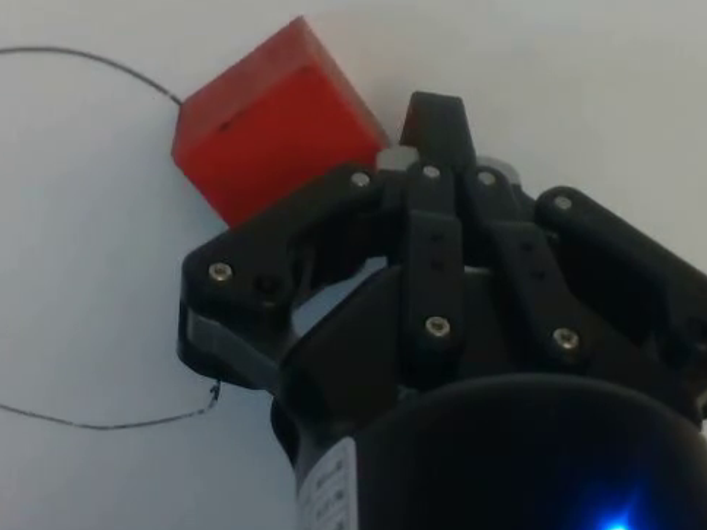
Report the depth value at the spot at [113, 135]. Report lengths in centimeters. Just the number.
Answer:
28.5
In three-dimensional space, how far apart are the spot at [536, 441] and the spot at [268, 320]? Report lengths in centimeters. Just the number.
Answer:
6.0
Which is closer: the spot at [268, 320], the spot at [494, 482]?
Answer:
spot at [494, 482]
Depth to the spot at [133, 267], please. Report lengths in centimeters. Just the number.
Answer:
30.9
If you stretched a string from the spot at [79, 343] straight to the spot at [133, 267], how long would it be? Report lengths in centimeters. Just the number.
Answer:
3.8
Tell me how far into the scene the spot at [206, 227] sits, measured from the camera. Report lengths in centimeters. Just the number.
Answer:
30.5
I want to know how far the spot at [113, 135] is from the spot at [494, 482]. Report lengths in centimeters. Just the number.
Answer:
21.2
